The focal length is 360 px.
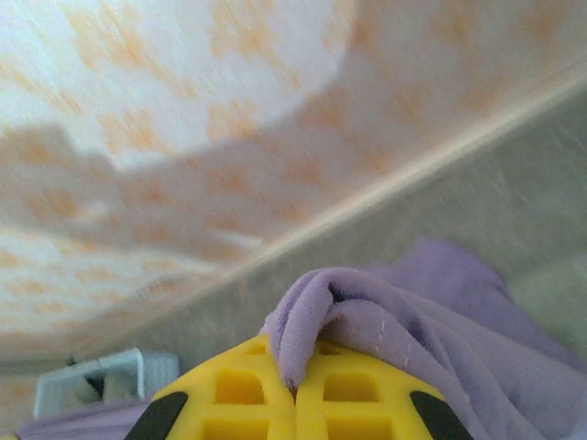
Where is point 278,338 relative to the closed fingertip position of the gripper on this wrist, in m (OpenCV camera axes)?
(-0.004, -0.009, -0.017)

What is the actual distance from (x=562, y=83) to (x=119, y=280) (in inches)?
26.08

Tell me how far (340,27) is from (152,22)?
0.483 ft

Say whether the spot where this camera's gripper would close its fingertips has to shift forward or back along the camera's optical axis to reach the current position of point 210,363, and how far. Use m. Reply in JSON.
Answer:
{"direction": "back", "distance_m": 0.020}

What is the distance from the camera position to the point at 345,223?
0.503 metres

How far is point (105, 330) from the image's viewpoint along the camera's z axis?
735mm

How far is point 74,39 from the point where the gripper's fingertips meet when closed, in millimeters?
277

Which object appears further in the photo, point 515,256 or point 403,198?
point 403,198

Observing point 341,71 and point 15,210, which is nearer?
point 341,71

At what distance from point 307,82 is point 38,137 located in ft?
0.809

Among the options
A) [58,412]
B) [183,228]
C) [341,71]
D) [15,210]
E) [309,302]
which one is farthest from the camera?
[58,412]

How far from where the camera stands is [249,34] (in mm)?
282

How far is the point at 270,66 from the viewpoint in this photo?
0.311m

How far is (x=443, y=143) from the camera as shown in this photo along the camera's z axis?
0.454m

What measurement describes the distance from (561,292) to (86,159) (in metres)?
0.481

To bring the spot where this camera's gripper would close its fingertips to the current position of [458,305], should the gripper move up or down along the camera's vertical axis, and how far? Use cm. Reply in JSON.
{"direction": "down", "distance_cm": 6.0}

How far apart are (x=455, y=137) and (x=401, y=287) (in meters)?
0.199

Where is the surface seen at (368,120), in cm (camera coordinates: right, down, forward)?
(7.9, -10.8, 40.0)

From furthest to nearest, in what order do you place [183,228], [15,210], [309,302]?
1. [183,228]
2. [15,210]
3. [309,302]

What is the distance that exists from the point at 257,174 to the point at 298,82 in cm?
13.4

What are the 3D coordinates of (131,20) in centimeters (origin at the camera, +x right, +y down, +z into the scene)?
(-11.7, -13.9, 25.1)

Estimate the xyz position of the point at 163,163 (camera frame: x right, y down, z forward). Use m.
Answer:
(-0.142, -0.057, 0.379)

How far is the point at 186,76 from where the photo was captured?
30.0 cm

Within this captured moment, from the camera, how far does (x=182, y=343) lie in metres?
0.619

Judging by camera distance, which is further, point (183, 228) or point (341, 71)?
point (183, 228)

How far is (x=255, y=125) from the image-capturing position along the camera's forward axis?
0.365m

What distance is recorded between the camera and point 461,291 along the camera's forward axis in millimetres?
388
